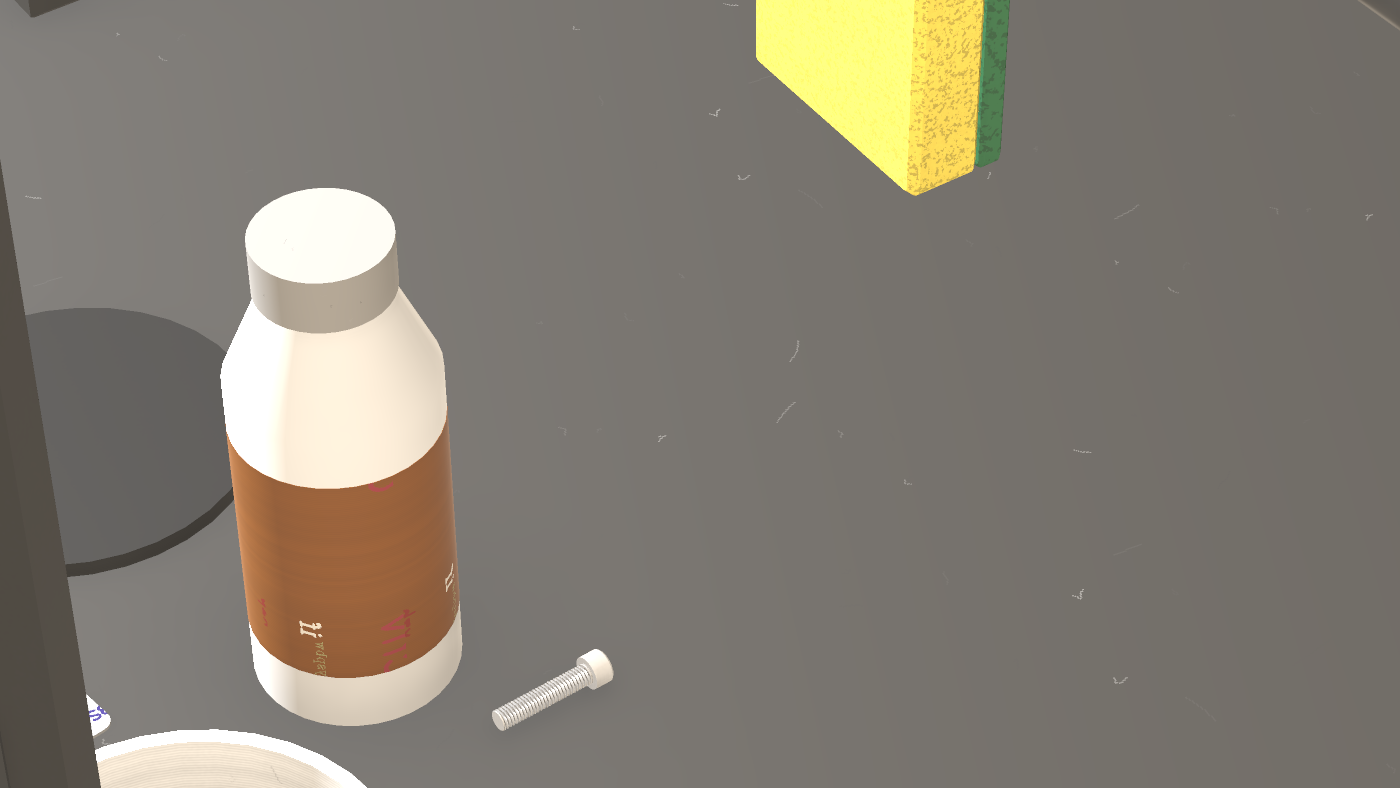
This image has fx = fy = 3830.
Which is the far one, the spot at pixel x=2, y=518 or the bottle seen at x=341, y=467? The bottle seen at x=341, y=467, I'd say.
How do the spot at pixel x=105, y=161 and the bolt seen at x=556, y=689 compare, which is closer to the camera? Going with the bolt seen at x=556, y=689.
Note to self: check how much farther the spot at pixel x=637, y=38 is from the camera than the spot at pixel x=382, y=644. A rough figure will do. by 20 centimeters
